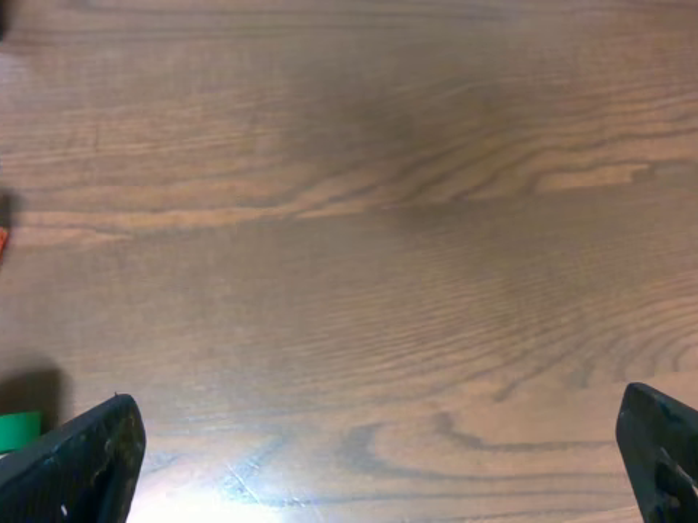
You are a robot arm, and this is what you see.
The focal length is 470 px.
Which of the two, the spot at 112,69 or the spot at 496,440, is further from the camera?
Farther: the spot at 112,69
Camera distance of the spot at 285,199? Give it in centimeters. A rough figure will do.
Somewhere near 42 cm.
Where along the depth axis is the spot at 237,217, counting from the camera? Give it in centimeters. A rough figure will do.
41 cm, roughly.
